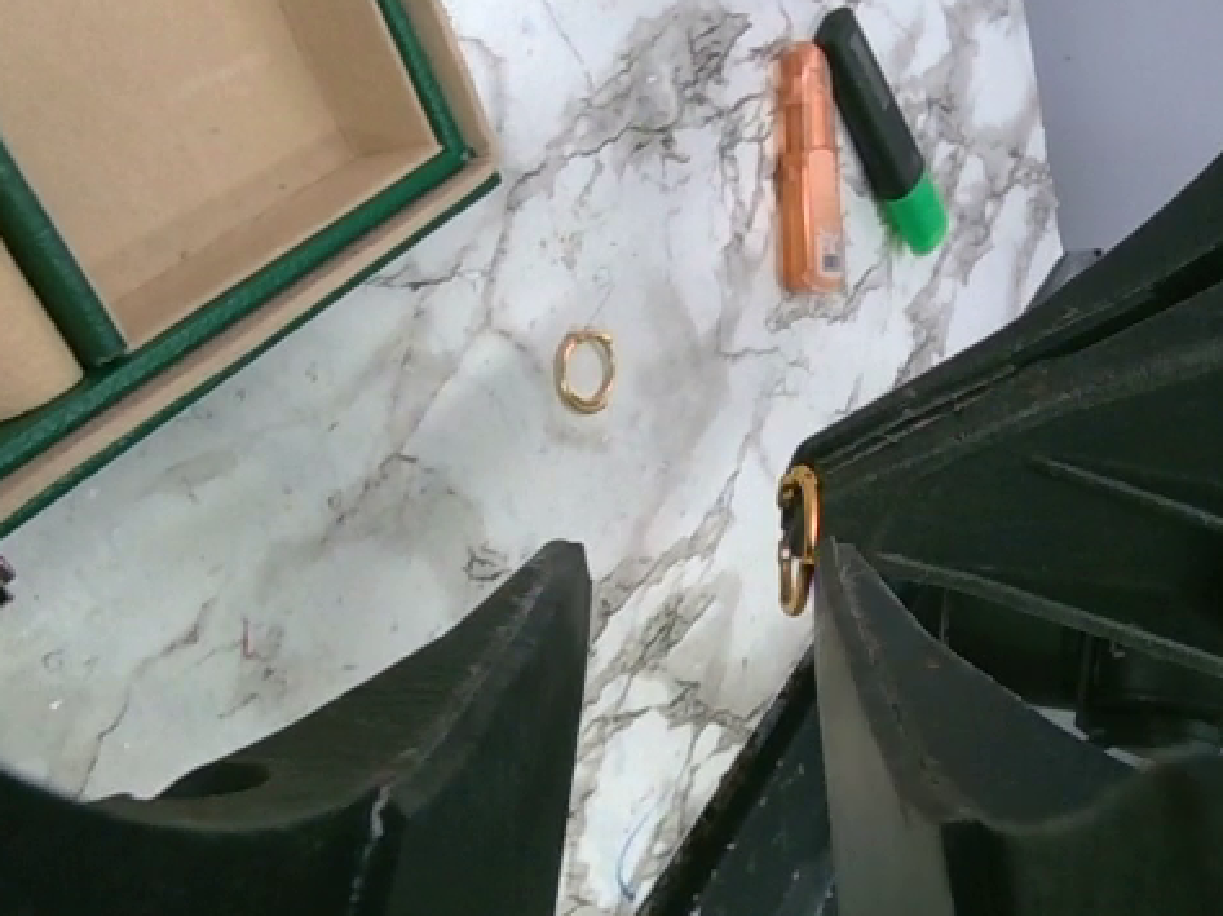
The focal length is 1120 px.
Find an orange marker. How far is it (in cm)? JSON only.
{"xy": [813, 270], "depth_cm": 38.1}
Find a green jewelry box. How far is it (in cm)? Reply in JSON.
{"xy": [166, 309], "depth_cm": 14.5}
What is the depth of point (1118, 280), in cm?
16.6
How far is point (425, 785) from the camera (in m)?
0.070
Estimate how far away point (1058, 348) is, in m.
0.164
